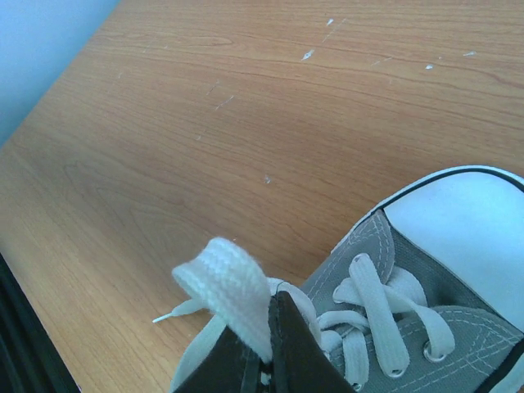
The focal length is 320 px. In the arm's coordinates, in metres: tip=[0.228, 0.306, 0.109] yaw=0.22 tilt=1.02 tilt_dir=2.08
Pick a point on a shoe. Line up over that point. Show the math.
Shoe: pixel (412, 307)
Going straight down, the gripper lands at: (265, 309)
Gap right in the image ≈ 0.039 m
Gap up in the image ≈ 0.005 m
Image right, in the arm's axes = (cos(yaw), sin(yaw)) = (cos(0.22), sin(0.22)) = (0.976, 0.218)
Image up, in the arm's axes = (-sin(yaw), cos(yaw)) = (-0.218, 0.976)
Move = gap right * image right + gap up * image up = 0.039 * (0.976, 0.218) + 0.005 * (-0.218, 0.976) = (0.037, 0.013) m
Goal = tip + move = (0.228, 0.306) + (0.037, 0.013) = (0.265, 0.319) m
Length of the move = sqrt(0.037^2 + 0.013^2) = 0.039 m
Lined up already (within 0.02 m)? 0.039 >= 0.02, so no
